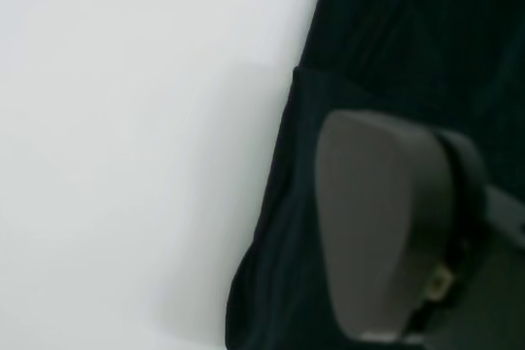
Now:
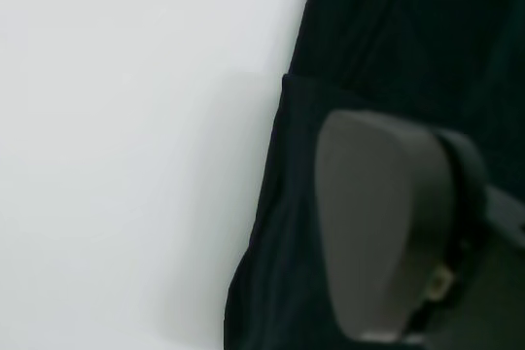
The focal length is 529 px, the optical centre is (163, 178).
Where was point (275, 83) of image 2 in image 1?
[285, 75]
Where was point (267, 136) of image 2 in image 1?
[275, 130]
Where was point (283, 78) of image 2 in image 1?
[293, 71]
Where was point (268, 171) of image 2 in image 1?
[275, 166]
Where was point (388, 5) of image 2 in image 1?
[401, 2]
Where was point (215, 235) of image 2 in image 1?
[220, 229]
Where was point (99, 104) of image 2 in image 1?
[106, 92]
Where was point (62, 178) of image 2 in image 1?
[66, 166]
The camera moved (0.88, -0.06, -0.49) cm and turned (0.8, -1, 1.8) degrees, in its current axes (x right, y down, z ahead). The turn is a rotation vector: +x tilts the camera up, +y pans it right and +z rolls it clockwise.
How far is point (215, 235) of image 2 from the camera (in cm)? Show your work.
In image 1: (220, 229)
Lens distortion: small
With the camera's turn undone = (220, 229) rotated by (-0.8, 1, -1.8) degrees = (231, 235)
Disparity in x = 231 - 215 = 16 px
Pixels from centre = 231 - 163 = 68 px
Depth = (focal length * move right - pixels from centre * move ahead) / disparity = (529 * 0.88 - 68 * (-0.49)) / 16 = (465.52 - (-33.32)) / 16 = 498.84 / 16 = 31.2 cm
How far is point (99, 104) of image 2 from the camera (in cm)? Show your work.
In image 1: (106, 92)
Lens distortion: small
With the camera's turn undone = (106, 92) rotated by (-0.8, 1, -1.8) degrees = (113, 101)
Disparity in x = 113 - 99 = 14 px
Pixels from centre = 113 - 163 = -50 px
Depth = (focal length * move right - pixels from centre * move ahead) / disparity = (529 * 0.88 - (-50) * (-0.49)) / 14 = (465.52 - 24.5) / 14 = 441.02 / 14 = 31.5 cm
